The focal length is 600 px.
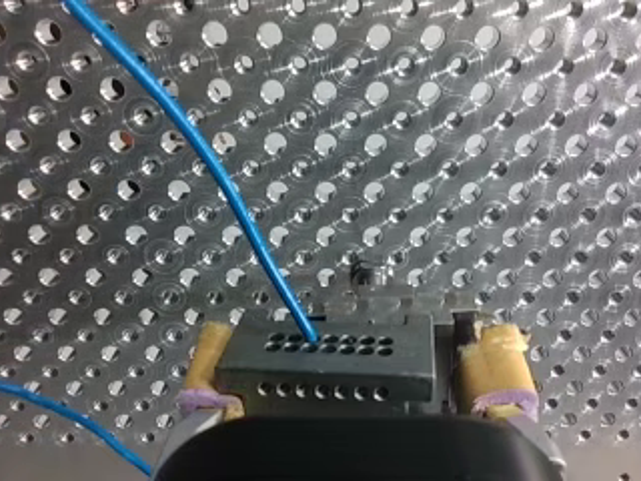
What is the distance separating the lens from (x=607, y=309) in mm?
272

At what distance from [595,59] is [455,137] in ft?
0.194

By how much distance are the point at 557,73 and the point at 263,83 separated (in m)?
0.113

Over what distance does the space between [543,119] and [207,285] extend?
0.519ft

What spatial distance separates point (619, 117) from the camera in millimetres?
236

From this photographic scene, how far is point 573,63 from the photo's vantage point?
22.8 cm

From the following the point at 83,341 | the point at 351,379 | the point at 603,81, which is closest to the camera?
the point at 351,379

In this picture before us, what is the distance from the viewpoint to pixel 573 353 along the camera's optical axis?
28.2 centimetres

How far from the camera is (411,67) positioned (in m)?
0.229

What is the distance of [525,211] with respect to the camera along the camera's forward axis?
0.829 ft

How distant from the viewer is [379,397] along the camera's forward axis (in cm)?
12.1

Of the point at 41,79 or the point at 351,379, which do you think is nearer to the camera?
the point at 351,379

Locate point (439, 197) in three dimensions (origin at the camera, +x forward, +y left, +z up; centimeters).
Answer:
(25.1, -5.0, 1.8)

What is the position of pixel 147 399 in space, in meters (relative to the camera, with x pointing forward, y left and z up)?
(0.297, 0.084, -0.077)

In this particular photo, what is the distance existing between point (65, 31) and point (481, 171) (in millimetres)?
167

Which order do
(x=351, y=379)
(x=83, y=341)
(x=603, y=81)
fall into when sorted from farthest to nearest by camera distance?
1. (x=83, y=341)
2. (x=603, y=81)
3. (x=351, y=379)

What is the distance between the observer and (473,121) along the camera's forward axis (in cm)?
23.7

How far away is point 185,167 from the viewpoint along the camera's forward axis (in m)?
0.248

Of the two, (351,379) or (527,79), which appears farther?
(527,79)

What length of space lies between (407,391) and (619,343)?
20.4 cm

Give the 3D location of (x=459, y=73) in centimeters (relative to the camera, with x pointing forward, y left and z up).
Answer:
(22.9, -5.3, 6.4)

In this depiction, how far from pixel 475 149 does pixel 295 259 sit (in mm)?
89
